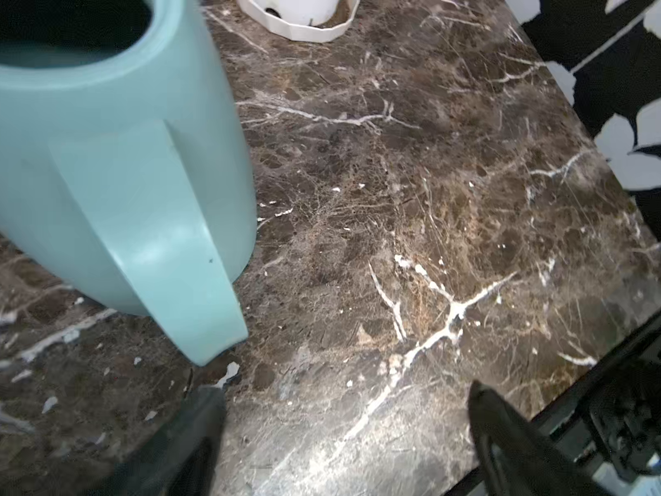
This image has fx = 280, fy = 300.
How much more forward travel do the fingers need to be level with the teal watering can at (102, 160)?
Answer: 1.7 centimetres.
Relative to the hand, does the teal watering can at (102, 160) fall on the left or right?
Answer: Left.
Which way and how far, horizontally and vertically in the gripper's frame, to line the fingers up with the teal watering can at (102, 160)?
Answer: Left: 6.8 centimetres and up: 7.1 centimetres.
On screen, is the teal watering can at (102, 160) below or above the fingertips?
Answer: Above.
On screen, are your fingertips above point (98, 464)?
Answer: Yes.
